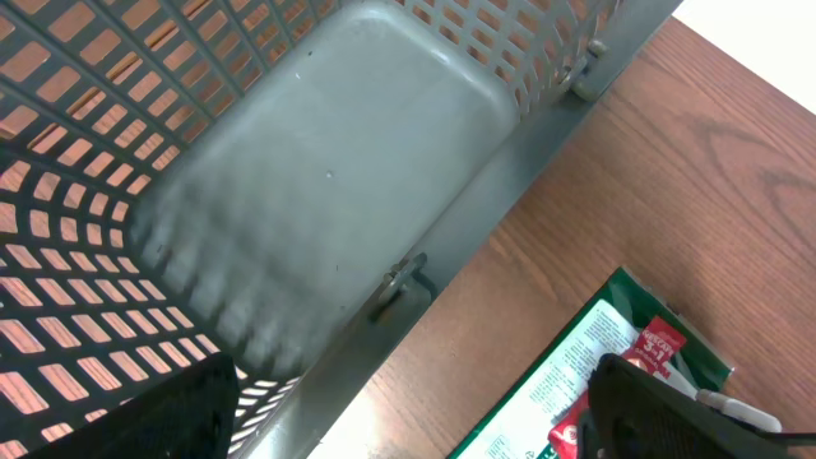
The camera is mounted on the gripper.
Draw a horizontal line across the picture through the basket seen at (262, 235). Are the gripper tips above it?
No.
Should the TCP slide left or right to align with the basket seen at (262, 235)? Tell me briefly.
It's left for the basket.
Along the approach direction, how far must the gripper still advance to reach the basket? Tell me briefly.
The basket is 11.3 inches ahead.
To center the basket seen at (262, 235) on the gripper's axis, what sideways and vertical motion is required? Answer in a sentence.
Move the gripper 5.7 inches to the left and 4.3 inches down.
